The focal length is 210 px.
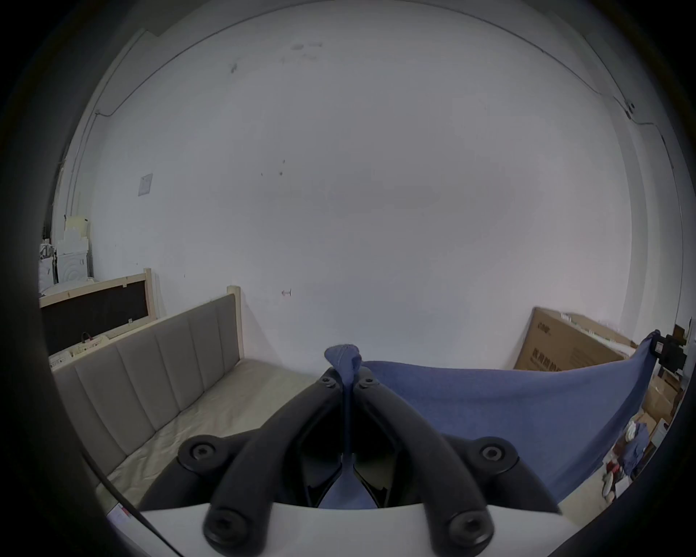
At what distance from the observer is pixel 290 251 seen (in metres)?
0.877

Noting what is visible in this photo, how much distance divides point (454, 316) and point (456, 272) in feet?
0.648

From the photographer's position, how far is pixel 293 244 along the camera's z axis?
0.870 metres

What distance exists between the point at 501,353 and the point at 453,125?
1.138 meters

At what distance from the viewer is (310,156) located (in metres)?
0.793

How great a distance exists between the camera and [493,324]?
811 mm

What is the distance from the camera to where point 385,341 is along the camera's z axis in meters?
0.890

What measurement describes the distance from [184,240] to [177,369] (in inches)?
30.84

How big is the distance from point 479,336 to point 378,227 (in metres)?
0.698

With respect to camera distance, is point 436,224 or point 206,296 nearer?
point 436,224

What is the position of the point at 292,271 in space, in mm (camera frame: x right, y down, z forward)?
(-251, -34, 892)

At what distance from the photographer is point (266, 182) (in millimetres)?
837

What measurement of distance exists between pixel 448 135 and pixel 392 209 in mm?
454

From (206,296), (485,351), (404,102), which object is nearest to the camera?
(404,102)

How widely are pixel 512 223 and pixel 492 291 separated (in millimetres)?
331

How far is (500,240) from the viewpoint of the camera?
2.443 ft

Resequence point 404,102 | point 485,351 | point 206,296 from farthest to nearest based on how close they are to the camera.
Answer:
point 206,296 → point 485,351 → point 404,102

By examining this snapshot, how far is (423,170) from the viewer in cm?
74.4

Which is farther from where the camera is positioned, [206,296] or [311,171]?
[206,296]

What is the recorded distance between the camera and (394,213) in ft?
2.601

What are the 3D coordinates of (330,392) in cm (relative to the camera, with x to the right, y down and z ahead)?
(-0.8, 5.0, 8.2)

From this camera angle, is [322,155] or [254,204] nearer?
[322,155]

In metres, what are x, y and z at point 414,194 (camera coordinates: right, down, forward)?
(0.268, -0.345, 0.769)
